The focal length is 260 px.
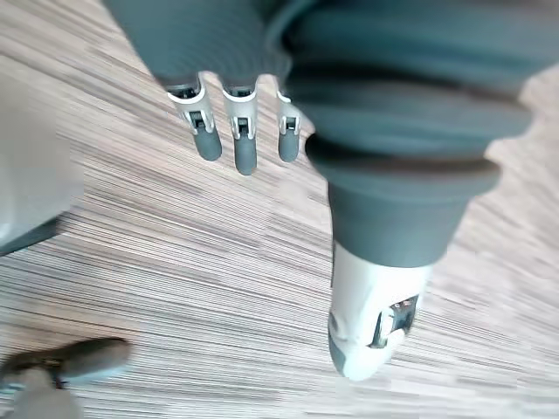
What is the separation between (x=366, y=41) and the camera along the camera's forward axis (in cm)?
4.6

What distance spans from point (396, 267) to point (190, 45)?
7.8 centimetres

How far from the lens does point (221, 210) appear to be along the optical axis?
58.7 centimetres

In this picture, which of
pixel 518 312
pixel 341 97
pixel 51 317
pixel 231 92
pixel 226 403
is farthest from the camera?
pixel 518 312

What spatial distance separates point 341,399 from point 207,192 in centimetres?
62.1

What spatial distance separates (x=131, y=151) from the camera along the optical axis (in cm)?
51.9

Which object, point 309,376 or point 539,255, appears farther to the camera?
point 539,255

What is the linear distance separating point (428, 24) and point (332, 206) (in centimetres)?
4.8

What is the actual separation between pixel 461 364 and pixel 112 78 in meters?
1.247

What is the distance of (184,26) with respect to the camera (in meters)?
0.056

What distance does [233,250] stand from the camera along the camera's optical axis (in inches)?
23.29

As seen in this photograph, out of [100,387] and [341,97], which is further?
[100,387]

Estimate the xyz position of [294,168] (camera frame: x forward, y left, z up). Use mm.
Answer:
(687, -24, 124)

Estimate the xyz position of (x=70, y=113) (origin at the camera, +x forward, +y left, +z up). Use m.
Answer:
(0.481, 0.391, 0.188)

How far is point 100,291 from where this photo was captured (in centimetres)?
47.3

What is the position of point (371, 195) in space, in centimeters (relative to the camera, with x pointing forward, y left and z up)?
(6.4, -2.1, 0.5)

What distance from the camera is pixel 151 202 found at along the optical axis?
52.5 centimetres

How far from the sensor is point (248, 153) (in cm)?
18.1

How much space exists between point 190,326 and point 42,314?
0.241 m

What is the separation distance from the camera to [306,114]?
0.061m

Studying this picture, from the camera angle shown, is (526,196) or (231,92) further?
(526,196)

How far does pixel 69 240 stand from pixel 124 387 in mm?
281

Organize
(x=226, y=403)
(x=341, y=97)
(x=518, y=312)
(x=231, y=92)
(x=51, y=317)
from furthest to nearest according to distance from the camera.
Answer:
(x=518, y=312)
(x=226, y=403)
(x=51, y=317)
(x=231, y=92)
(x=341, y=97)
